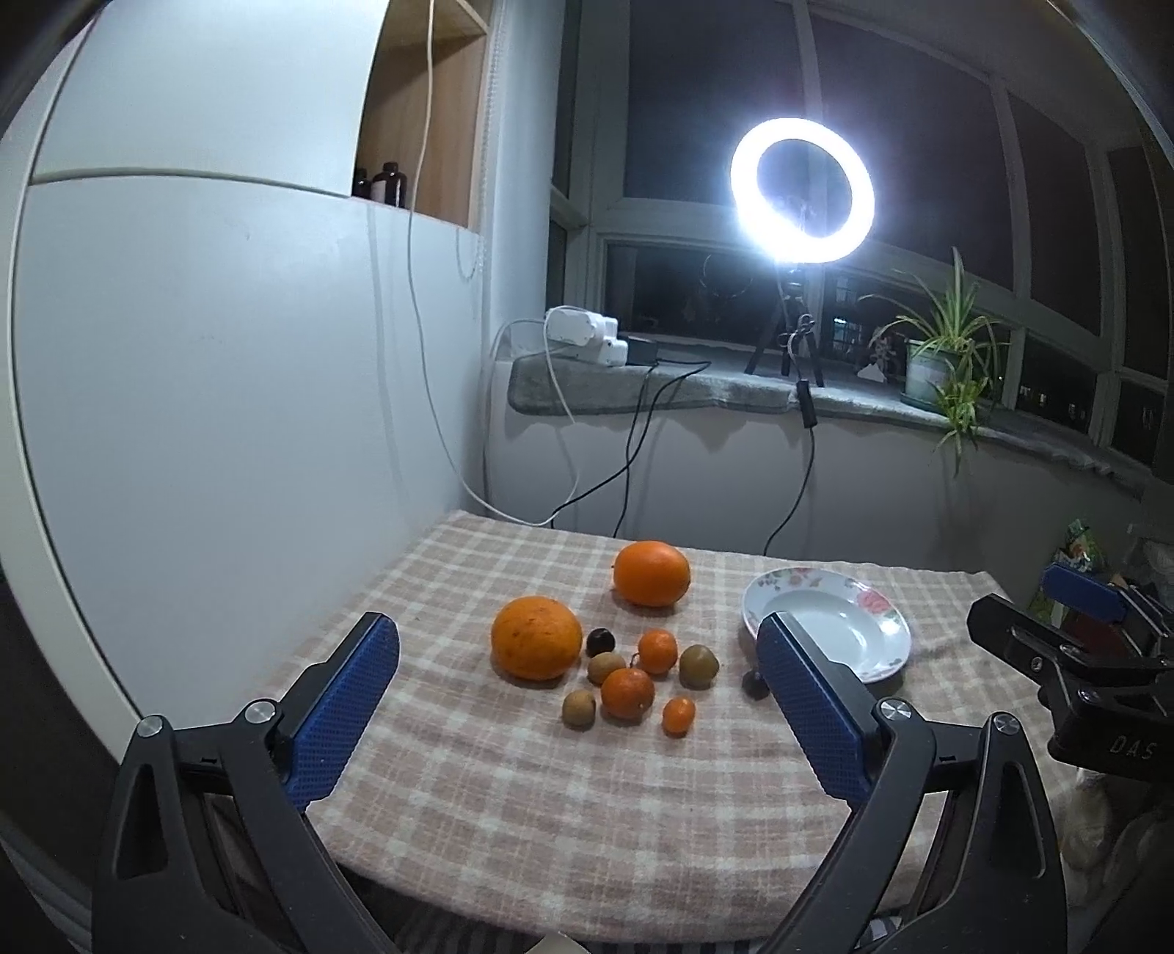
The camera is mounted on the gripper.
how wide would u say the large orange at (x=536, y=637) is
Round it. 7cm or so.
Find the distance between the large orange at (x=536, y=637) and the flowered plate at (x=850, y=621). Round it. My estimate is 32cm.
